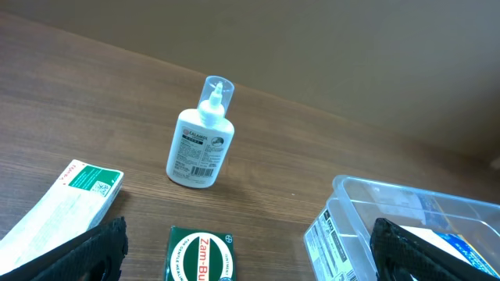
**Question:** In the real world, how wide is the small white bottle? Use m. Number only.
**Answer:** 0.061

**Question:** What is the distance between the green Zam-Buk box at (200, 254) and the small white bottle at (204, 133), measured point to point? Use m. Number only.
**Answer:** 0.115

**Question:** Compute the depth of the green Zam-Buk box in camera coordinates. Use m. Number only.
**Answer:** 0.224

